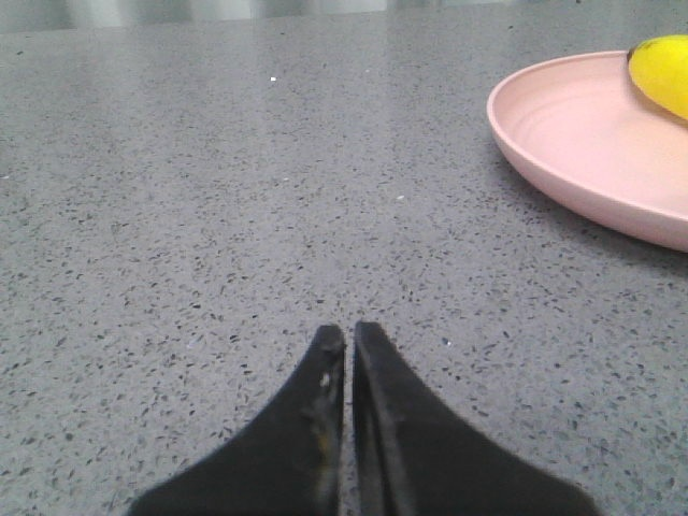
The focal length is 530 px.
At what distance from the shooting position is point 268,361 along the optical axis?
6.91 inches

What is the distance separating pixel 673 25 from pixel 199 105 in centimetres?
42.7

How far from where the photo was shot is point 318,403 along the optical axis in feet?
0.258

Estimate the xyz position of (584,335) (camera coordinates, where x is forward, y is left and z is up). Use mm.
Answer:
(178, -80, -33)

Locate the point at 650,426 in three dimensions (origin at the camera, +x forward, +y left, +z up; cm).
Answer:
(14.9, -8.5, -5.3)

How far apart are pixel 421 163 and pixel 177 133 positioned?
0.520 feet

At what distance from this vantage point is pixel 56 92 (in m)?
0.414

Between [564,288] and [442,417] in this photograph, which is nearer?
[442,417]

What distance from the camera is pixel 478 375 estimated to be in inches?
6.57

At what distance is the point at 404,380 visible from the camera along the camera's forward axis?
0.087 m

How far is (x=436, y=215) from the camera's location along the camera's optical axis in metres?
0.243

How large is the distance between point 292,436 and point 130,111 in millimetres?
357

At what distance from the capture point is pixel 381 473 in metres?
0.066

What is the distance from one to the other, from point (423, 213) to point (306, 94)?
0.182 metres

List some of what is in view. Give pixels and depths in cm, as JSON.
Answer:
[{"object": "pink plate", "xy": [581, 141], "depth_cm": 28.7}, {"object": "banana", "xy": [661, 70], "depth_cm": 28.9}, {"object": "grey speckled worktop", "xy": [238, 215], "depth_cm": 25.2}]

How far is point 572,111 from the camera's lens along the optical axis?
31.3cm

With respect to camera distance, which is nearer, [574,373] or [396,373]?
[396,373]

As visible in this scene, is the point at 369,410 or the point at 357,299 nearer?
the point at 369,410
